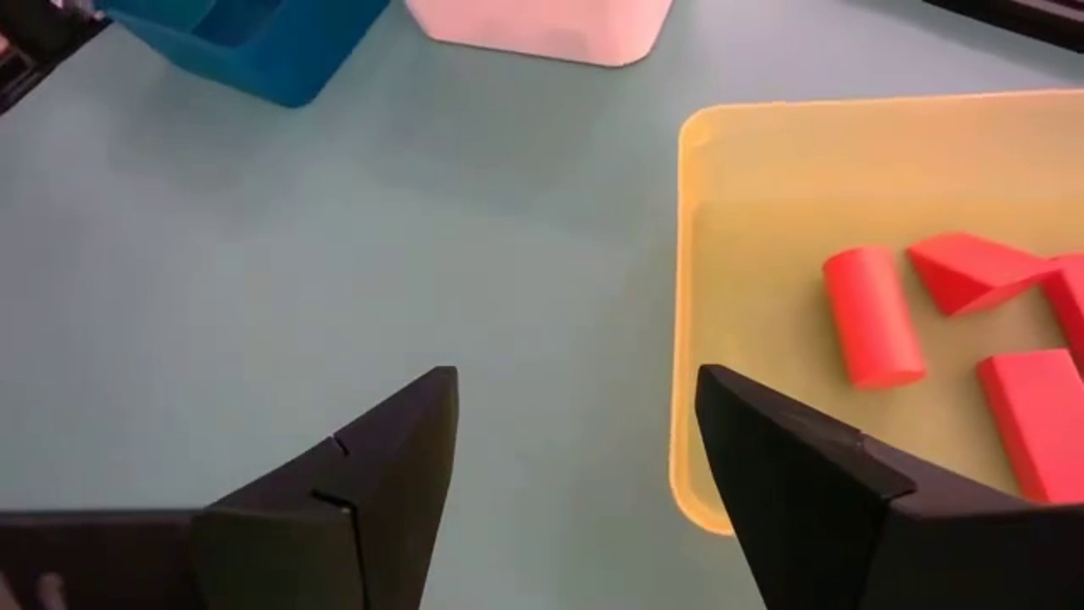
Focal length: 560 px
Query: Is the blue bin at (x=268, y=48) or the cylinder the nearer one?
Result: cylinder
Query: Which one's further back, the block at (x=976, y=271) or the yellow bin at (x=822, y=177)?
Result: yellow bin
